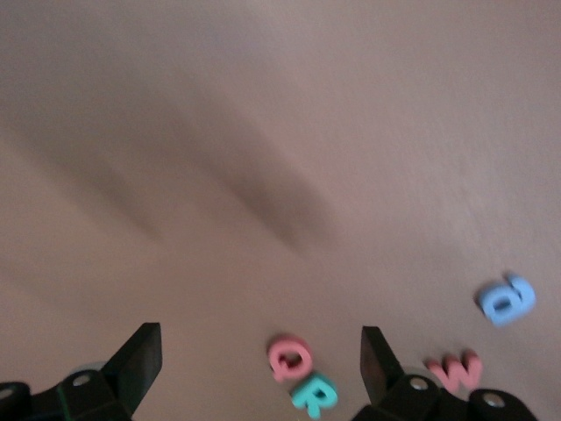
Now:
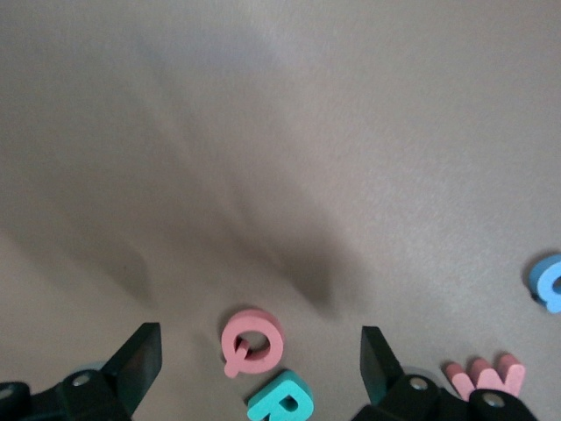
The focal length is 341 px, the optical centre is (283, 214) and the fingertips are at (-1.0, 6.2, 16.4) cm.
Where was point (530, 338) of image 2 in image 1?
[484, 343]
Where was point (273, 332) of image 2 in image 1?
[303, 351]
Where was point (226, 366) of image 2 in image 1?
[274, 374]
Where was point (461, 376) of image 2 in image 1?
[439, 370]
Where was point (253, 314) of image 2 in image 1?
[288, 339]
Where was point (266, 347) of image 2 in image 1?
[300, 361]
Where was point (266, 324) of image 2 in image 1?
[298, 345]
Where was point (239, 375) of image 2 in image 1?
[284, 380]
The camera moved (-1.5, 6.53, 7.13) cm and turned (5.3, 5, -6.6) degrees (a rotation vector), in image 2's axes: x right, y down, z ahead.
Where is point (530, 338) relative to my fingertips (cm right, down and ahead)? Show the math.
Same point in image 1: (484, 343)
Lens distortion: small
With the camera's turn undone = (484, 343) rotated by (-5.3, -5, 6.6) degrees = (436, 395)
Disparity in x = 436 - 530 = -94 px
Pixels from centre = 436 - 283 = 153 px
Depth = (focal length * move right - pixels from centre * move ahead) / disparity = (341 * (-1.5) - 153 * 7.13) / (-94) = (-511.5 - 1090.89) / (-94) = -1602.39 / (-94) = 17.0 cm
Right of the camera ~ 12.5 cm
Down from the camera ~ 6.3 cm
From the fingertips = (right, down, depth) - fingertips = (12.5, 6.3, 17.0) - (-1.0, 6.2, 16.4) = (13.5, 0.1, 0.6) cm
Between the fingers? no
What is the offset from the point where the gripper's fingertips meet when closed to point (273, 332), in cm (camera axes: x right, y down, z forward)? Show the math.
Same point in image 1: (303, 351)
Lens distortion: small
With the camera's turn undone = (303, 351) rotated by (-5.3, -5, 6.6) degrees = (255, 389)
Disparity in y = 389 - 332 = 57 px
Pixels from centre = 389 - 214 = 175 px
Depth = (focal length * move down - pixels from centre * move ahead) / disparity = (341 * 6.53 - 175 * 7.13) / 57 = (2226.73 - 1247.75) / 57 = 978.98 / 57 = 17.2 cm
Right of the camera = (x - centre x) * depth / focal length = (273 - 283) * 17.2 / 341 = -0.5 cm
Down from the camera = (y - centre y) * depth / focal length = (332 - 214) * 17.2 / 341 = 6.0 cm
From the fingertips = (right, down, depth) - fingertips = (-0.5, 6.0, 17.2) - (-1.0, 6.2, 16.4) = (0.5, -0.2, 0.8) cm
Between the fingers? maybe
